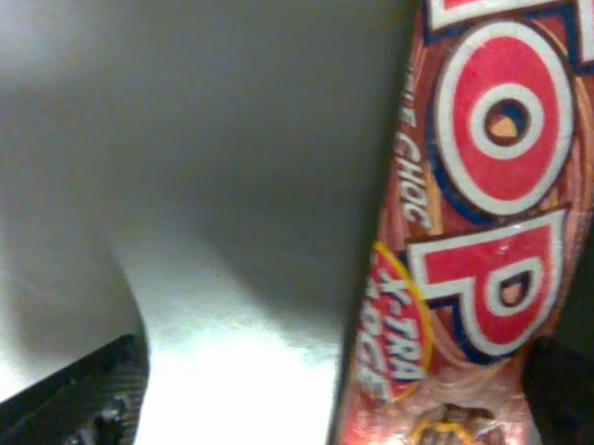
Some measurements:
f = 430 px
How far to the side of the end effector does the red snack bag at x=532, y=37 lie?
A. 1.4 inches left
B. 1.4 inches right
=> B.
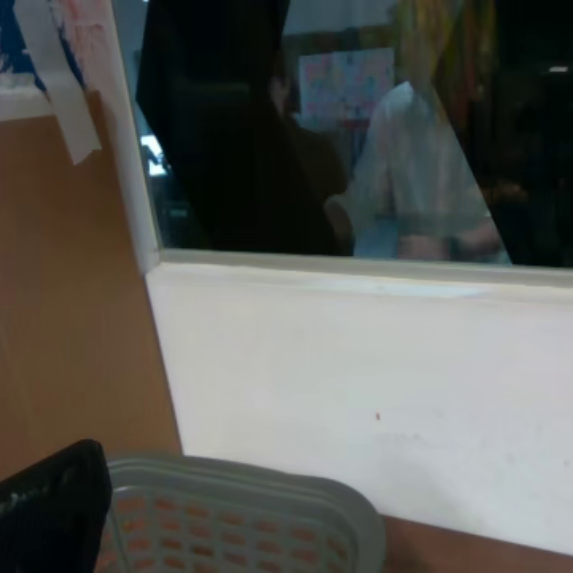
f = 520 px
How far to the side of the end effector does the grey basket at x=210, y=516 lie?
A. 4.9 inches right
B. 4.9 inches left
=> B.
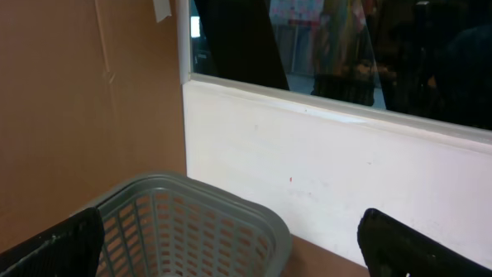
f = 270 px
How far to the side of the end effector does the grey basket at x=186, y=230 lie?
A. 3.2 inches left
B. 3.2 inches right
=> A.
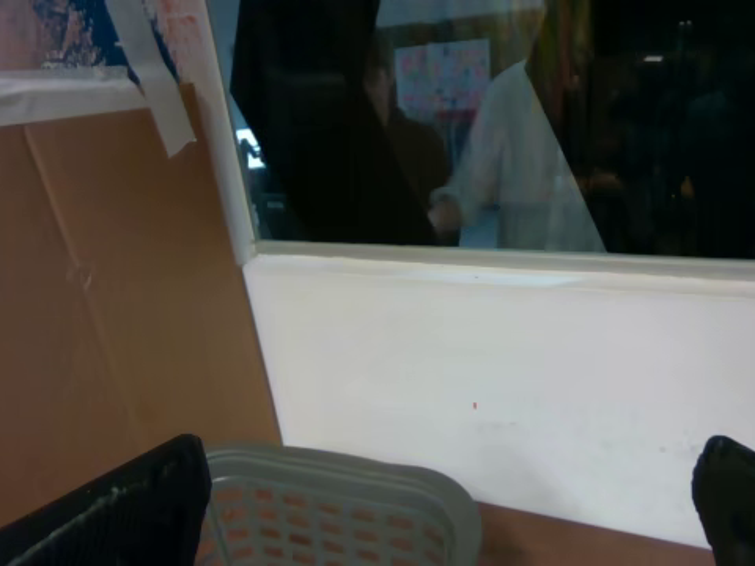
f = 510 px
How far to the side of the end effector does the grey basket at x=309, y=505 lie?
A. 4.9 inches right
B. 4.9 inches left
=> B.
